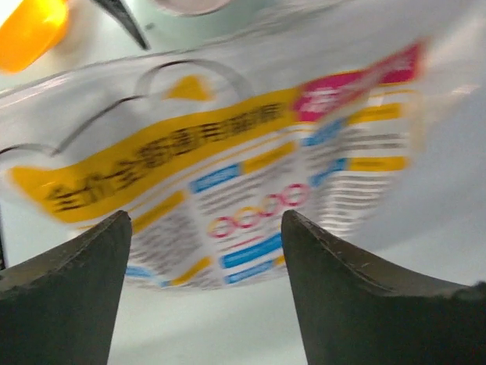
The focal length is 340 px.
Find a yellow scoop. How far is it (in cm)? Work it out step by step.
Position in the image: (31, 32)
Endpoints: (13, 12), (53, 46)
Size in pixels = √((53 − 13)² + (46 − 12)²) = 52 px
Physical size ≈ 6.2 cm
Depth = focal length × physical size ÷ size in pixels = 340 × 6.2 ÷ 52 = 40.5 cm
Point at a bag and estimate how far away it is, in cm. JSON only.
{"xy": [266, 123], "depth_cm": 18.2}
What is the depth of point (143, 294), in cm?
38.3
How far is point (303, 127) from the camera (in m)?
0.191
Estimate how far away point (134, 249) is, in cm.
20.7
